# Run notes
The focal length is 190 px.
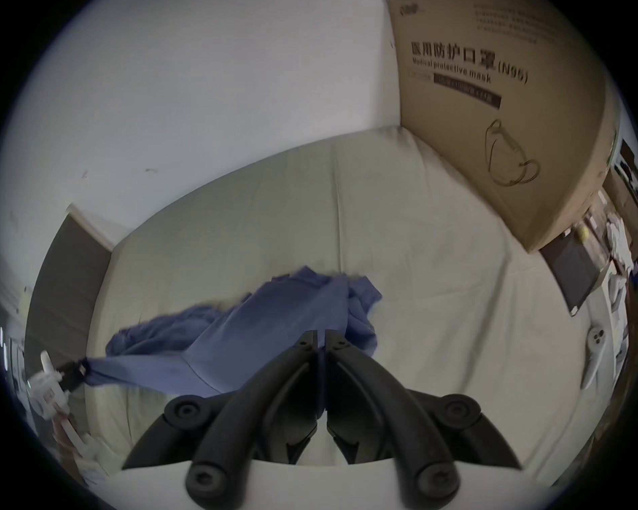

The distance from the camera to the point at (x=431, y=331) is 21.2 centimeters.
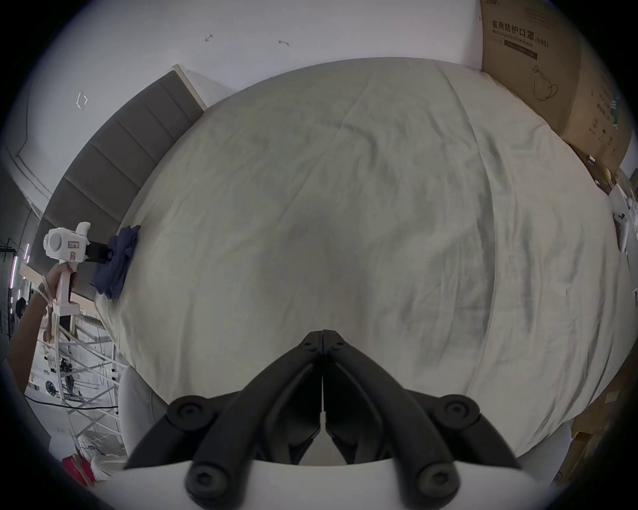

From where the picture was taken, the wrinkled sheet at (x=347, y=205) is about 19.6 centimeters away.
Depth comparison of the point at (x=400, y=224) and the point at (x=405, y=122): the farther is the point at (x=405, y=122).
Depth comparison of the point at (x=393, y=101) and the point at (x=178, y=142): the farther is the point at (x=178, y=142).
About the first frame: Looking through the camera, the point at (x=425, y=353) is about 19.8 centimeters away.
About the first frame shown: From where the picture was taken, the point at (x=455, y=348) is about 19.0 centimeters away.
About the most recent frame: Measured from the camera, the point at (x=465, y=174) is 17.2 centimeters away.
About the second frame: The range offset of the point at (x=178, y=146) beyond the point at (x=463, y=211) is 40.0 centimeters.
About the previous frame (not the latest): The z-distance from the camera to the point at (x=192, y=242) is 41.7 centimeters.
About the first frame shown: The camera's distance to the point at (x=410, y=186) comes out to 36.0 centimeters.
